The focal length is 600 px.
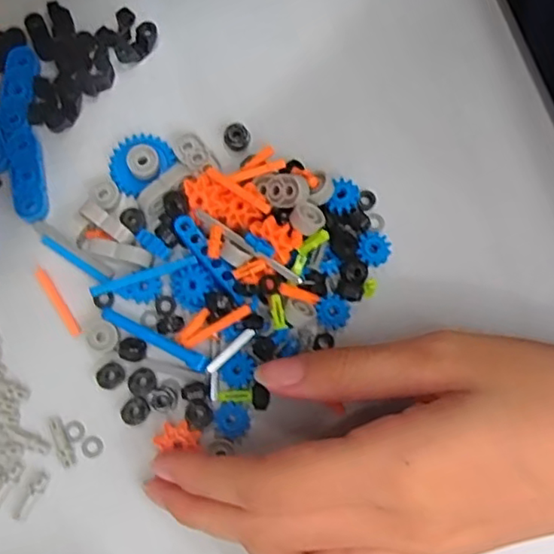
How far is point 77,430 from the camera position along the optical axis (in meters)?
0.217

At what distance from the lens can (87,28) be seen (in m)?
0.251

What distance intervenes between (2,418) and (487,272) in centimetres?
19.6

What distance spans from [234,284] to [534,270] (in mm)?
122

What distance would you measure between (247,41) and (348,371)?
15.2cm

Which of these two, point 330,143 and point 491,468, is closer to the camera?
point 491,468

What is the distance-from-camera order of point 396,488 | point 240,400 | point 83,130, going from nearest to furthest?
point 396,488 → point 240,400 → point 83,130

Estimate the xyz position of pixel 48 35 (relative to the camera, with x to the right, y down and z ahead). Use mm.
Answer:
(-95, -100, 249)

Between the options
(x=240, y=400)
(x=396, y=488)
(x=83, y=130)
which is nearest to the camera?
(x=396, y=488)

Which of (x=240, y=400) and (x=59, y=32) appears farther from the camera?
(x=59, y=32)

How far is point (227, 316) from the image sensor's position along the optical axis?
22.2 centimetres

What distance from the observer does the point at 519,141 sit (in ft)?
0.869

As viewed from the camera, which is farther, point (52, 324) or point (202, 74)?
point (202, 74)

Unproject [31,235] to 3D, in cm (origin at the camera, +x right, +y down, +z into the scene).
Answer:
(-9.7, -1.7, 23.1)

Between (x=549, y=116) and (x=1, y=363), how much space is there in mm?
249

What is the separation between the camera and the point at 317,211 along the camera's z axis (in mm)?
228

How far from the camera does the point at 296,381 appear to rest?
20.4 cm

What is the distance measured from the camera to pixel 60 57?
0.247m

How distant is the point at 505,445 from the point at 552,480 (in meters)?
0.019

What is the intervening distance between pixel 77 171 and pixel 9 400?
9.4 centimetres

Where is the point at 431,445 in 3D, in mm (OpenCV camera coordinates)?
(43, 48, 169)

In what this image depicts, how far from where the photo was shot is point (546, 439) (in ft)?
0.574

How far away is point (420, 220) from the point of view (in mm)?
247
